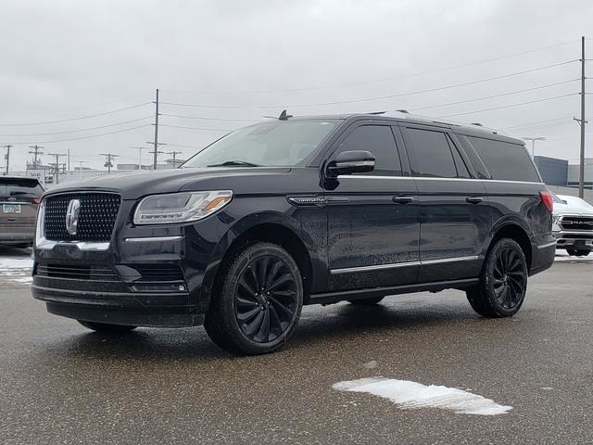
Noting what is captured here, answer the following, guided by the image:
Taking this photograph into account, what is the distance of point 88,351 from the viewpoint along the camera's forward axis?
16.9 feet

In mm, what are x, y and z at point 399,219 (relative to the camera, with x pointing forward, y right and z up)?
(5949, 855, 27)

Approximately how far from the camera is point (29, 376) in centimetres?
439

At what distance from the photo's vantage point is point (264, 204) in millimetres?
4988

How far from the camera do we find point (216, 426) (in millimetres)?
3467

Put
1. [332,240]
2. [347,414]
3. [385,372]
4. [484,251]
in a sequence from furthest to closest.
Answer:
[484,251] > [332,240] > [385,372] > [347,414]

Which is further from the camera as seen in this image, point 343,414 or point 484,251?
point 484,251

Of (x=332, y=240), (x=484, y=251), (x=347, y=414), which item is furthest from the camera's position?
(x=484, y=251)

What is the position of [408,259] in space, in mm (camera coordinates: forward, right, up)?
(6031, 937, -307)

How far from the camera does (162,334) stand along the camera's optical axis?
5.91 meters

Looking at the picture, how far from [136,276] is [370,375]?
161cm

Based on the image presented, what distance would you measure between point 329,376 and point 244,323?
760 mm

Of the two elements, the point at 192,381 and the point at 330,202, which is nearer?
the point at 192,381

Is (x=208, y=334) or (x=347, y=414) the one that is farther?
(x=208, y=334)

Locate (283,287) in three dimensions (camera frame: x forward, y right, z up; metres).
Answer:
(5.13, -0.10, -0.47)

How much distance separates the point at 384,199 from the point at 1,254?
12.3m

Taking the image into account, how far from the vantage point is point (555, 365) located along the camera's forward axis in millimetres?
4910

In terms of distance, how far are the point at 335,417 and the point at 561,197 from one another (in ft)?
53.9

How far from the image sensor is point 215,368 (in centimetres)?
466

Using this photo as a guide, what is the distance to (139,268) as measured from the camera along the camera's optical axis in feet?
15.1

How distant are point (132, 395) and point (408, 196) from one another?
300cm

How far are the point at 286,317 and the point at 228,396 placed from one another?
122 cm

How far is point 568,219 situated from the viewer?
16.9m
